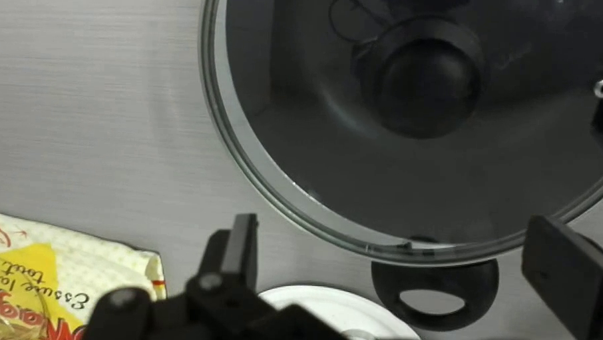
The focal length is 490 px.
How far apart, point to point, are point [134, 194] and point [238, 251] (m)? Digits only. 0.423
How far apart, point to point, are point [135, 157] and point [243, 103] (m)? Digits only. 0.229
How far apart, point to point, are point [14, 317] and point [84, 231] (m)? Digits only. 0.229
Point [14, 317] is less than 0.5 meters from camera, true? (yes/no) no
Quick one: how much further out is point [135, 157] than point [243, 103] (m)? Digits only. 0.185
